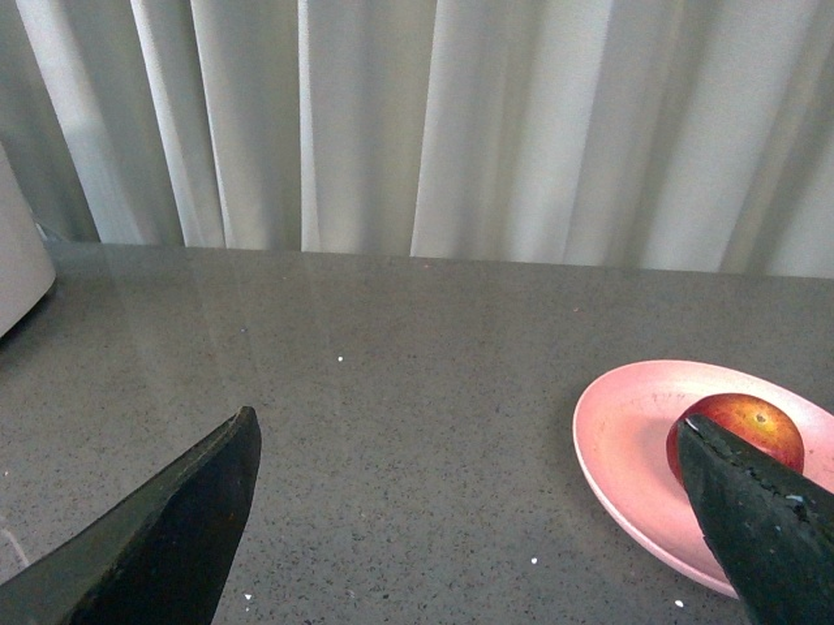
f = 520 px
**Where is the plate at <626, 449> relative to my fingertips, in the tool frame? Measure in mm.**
Right by 160 millimetres, down by 229 millimetres, forward by 231 millimetres.

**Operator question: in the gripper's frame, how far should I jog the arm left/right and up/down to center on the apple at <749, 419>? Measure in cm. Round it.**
Right by 21 centimetres, down by 16 centimetres.

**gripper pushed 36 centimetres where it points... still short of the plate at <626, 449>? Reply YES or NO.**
NO.

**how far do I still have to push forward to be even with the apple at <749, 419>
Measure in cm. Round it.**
18 centimetres.

